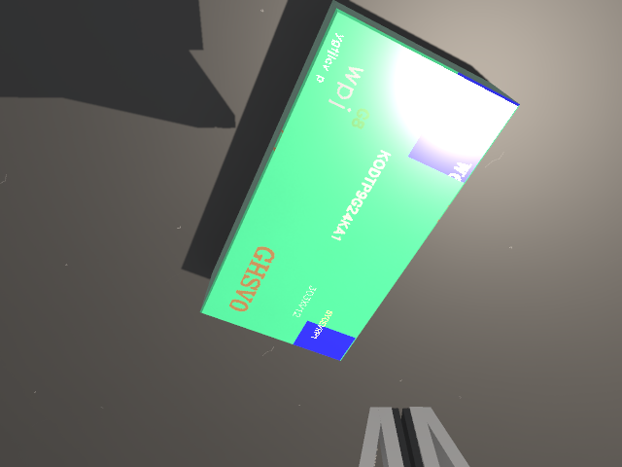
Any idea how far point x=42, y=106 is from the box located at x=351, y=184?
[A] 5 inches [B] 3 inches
A

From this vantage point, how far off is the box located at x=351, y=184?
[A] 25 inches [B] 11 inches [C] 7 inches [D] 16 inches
C

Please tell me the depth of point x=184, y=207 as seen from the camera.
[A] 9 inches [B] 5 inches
A

